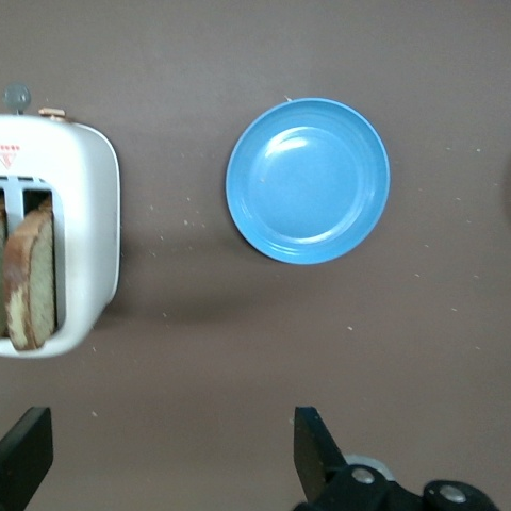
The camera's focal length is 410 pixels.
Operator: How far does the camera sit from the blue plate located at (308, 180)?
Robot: 51.3 centimetres
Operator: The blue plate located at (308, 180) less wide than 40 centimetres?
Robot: Yes
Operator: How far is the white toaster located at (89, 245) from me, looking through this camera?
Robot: 37.8 centimetres
